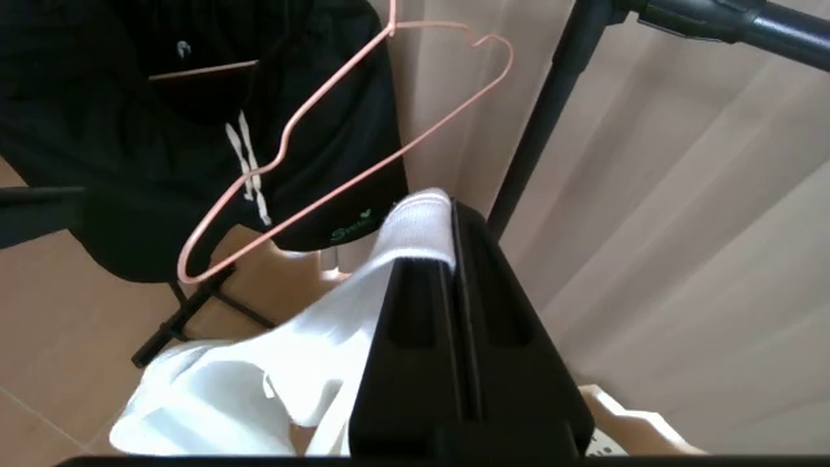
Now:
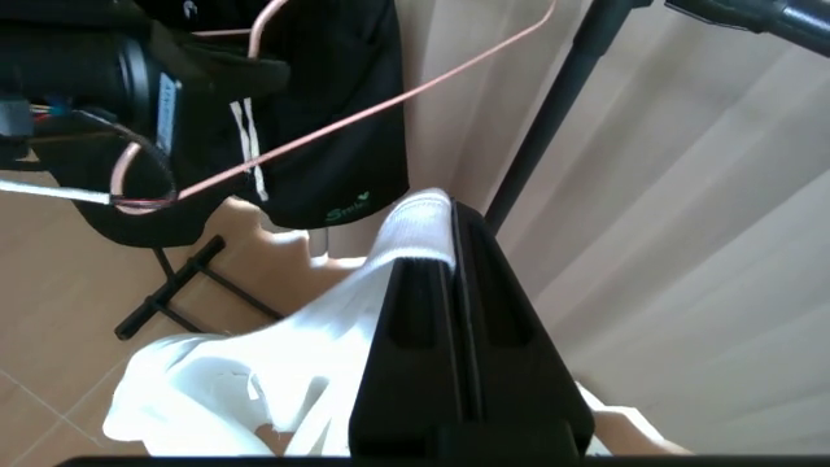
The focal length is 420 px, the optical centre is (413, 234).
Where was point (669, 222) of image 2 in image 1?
[674, 222]
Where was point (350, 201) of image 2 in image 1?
[353, 220]
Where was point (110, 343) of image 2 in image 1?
[128, 370]
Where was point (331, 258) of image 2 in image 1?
[341, 273]
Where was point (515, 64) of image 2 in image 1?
[507, 75]
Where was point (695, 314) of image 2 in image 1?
[708, 313]
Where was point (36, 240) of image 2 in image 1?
[53, 273]
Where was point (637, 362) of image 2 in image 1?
[653, 364]
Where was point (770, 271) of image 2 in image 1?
[781, 266]
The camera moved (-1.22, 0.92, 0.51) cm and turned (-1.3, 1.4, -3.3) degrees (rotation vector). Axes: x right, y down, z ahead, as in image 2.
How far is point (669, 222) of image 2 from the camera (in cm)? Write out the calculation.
Same point in image 1: (674, 222)
Lens distortion: small
Without the rotation = (674, 222) rotated by (1.3, -1.4, 3.3) degrees = (661, 227)
Parallax in x = 661 - 669 = -8 px, too small to triangulate
Depth by eye: about 75.1 cm
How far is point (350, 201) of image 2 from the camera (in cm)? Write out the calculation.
Same point in image 1: (353, 220)
Lens distortion: small
Without the rotation = (353, 220) rotated by (1.3, -1.4, 3.3) degrees = (344, 207)
Parallax in x = 344 - 350 = -6 px, too small to triangulate
Depth by eye: about 74.7 cm
